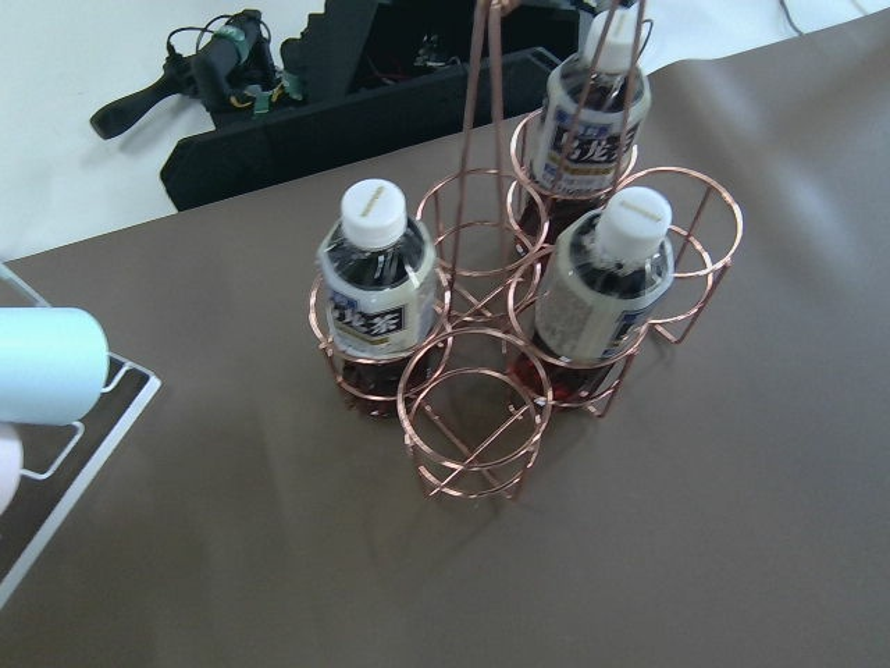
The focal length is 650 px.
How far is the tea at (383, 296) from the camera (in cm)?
37.2
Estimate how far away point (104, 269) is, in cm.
57.4
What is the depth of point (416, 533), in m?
0.453
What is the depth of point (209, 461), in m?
0.488
